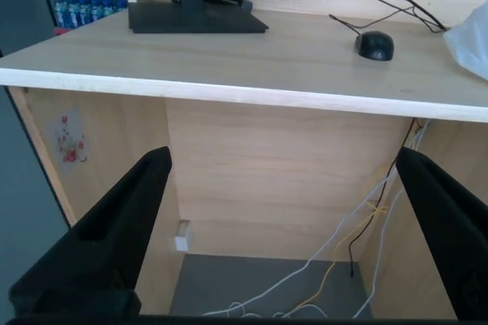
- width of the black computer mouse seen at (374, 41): 2 inches
